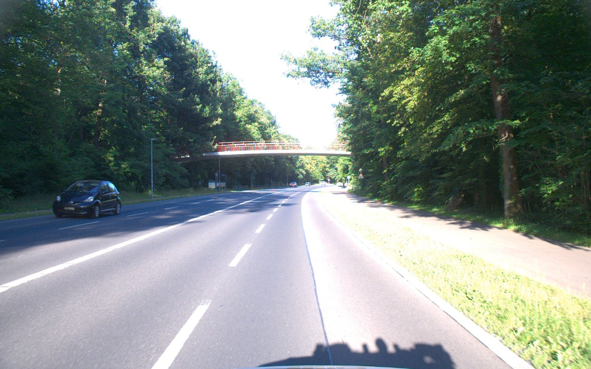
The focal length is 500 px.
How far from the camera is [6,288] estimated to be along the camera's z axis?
22.2 feet

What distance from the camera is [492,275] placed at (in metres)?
7.87

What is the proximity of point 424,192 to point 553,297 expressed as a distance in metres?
26.4

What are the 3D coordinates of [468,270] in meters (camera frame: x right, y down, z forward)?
(2.86, 1.44, 8.42)

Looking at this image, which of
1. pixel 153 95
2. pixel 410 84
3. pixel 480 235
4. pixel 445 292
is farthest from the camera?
pixel 153 95

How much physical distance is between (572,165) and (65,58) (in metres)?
21.3

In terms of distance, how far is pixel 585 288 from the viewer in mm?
7252

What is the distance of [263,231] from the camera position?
15042 millimetres

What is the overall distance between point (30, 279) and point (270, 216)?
1456 cm

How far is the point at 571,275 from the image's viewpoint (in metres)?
8.21

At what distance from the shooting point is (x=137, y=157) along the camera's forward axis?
49648 millimetres

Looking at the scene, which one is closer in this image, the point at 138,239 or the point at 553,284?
the point at 553,284

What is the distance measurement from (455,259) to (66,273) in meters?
6.80

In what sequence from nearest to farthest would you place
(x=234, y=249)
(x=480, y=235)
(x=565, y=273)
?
1. (x=565, y=273)
2. (x=234, y=249)
3. (x=480, y=235)

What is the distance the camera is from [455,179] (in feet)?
75.2

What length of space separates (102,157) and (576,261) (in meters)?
45.4

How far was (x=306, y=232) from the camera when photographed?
48.6 ft

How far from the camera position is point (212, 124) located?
68279 millimetres

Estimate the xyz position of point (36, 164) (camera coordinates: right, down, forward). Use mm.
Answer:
(-18847, -1165, 35476)

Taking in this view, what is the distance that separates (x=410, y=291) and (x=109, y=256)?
5921 mm

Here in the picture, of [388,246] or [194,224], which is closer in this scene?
[388,246]

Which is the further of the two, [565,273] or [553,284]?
[565,273]

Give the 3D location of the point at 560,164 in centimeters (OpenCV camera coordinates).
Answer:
(885, -55, 1687)
